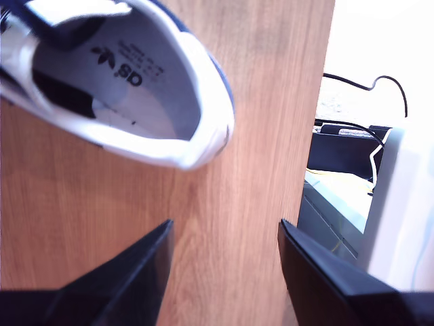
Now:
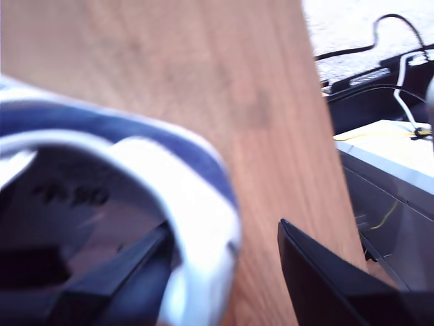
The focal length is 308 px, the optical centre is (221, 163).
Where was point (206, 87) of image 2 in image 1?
[243, 44]
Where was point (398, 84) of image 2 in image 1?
[376, 148]
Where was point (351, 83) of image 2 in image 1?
[340, 132]
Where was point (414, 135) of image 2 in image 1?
[371, 192]
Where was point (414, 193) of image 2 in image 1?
[351, 232]
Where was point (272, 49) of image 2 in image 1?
[300, 40]
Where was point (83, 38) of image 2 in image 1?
out of view
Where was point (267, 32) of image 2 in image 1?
[302, 26]
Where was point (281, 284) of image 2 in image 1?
[229, 219]
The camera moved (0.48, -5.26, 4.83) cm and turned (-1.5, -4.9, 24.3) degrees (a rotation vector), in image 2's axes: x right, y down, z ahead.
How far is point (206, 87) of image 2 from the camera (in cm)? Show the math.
Same point in image 1: (243, 44)
Lens distortion: small
Corrected for the turn = (243, 44) rotated by (1.5, 4.9, -24.3) degrees = (216, 31)
Parallax in y = 31 - 87 = -56 px
Pixels from centre = 31 - 163 = -132 px
Depth = (focal length × move down - pixels from centre × move ahead) / parallax = (308 × (-5.26) - (-132) × 4.83) / (-56) = (-1620.08 - (-637.56)) / (-56) = -982.52 / (-56) = 17.5 cm
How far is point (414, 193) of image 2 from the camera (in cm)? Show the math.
Same point in image 1: (351, 232)
Lens distortion: small
Corrected for the turn = (351, 232) rotated by (1.5, 4.9, -24.3) degrees = (398, 159)
Parallax in y = 159 - 193 = -34 px
Pixels from centre = 159 - 163 = -4 px
Depth = (focal length × move down - pixels from centre × move ahead) / parallax = (308 × (-5.26) - (-4) × 4.83) / (-34) = (-1620.08 - (-19.32)) / (-34) = -1600.76 / (-34) = 47.1 cm
